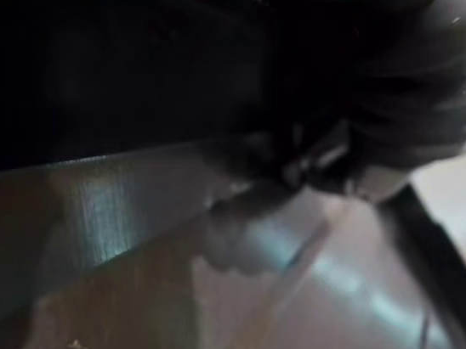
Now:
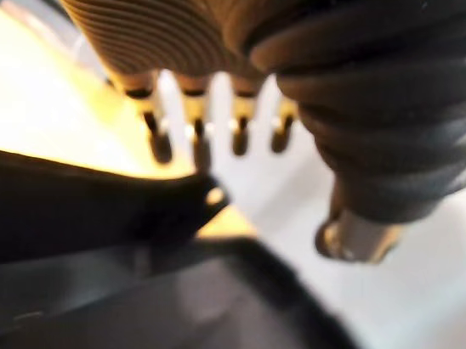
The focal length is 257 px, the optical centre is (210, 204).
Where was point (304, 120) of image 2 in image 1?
moved
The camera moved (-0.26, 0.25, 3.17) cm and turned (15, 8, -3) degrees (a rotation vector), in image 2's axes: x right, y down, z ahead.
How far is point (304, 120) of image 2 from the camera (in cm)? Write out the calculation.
Same point in image 1: it moved, so can't triangulate
Depth by eye ≈ 8.1 cm
